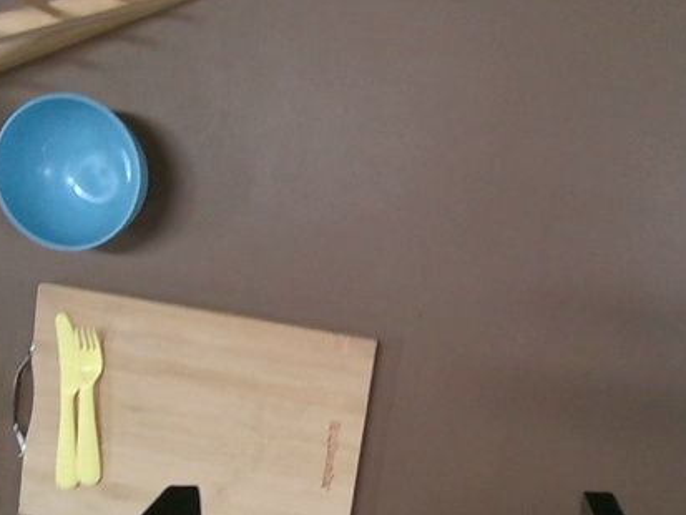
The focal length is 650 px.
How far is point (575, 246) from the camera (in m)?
0.60
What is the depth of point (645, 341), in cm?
60.6
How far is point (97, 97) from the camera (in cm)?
60.0
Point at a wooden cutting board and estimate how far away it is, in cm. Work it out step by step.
Position in the image: (245, 409)
Endpoints: (34, 401), (358, 457)
Size in the image = √((358 − 34)² + (457 − 401)²) = 329 px
Actual size ≈ 32.2 cm
Distance from the camera = focal length × actual size ÷ size in the image = 650 × 32.2 ÷ 329 = 63.6 cm
